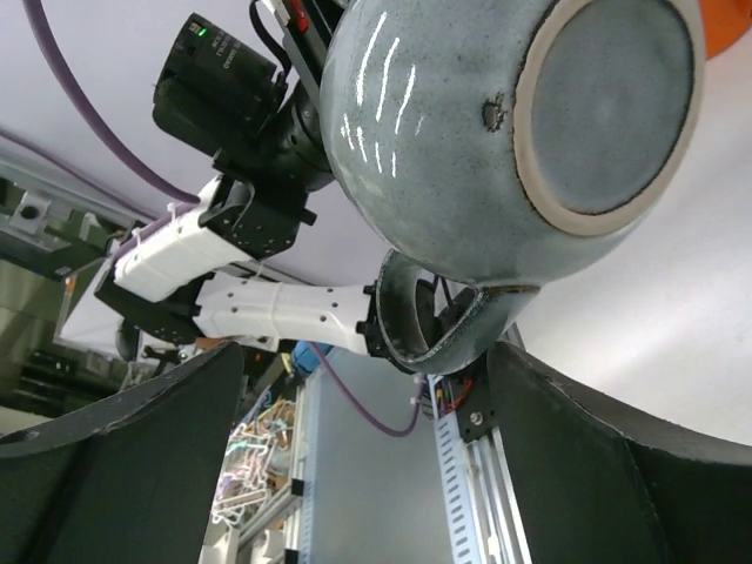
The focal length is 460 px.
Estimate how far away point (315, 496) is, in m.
0.80
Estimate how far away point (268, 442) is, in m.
2.13
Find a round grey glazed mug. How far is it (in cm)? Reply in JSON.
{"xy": [505, 135], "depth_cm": 8.9}
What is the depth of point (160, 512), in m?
0.09
